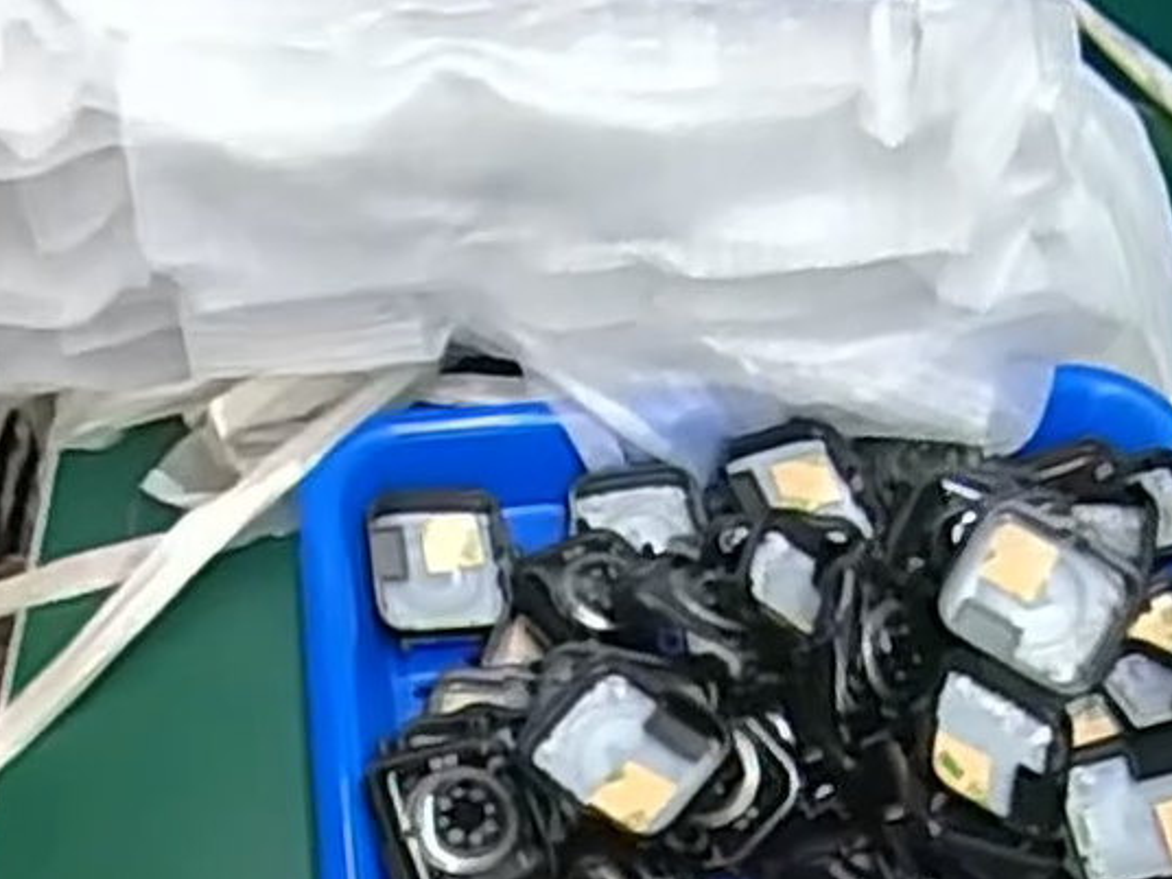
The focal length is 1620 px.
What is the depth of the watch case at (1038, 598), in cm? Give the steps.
Endpoints: (956, 554), (1121, 642)
True size ≈ 4.6 cm
Size in the image = sqrt((1121 - 956)^2 + (642 - 554)^2) = 187 px
Distance = focal length * true size / size in the image = 1620 * 4.6 / 187 = 39.9 cm
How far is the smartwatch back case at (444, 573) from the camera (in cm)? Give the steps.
Endpoints: (436, 491), (436, 636)
True size ≈ 3.9 cm
Size in the image = 636 - 491 = 145 px
Distance = focal length * true size / size in the image = 1620 * 3.9 / 145 = 43.6 cm
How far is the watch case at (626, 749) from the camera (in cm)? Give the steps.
Endpoints: (555, 694), (693, 804)
True size ≈ 4.1 cm
Size in the image = sqrt((693 - 555)^2 + (804 - 694)^2) = 176 px
Distance = focal length * true size / size in the image = 1620 * 4.1 / 176 = 37.7 cm
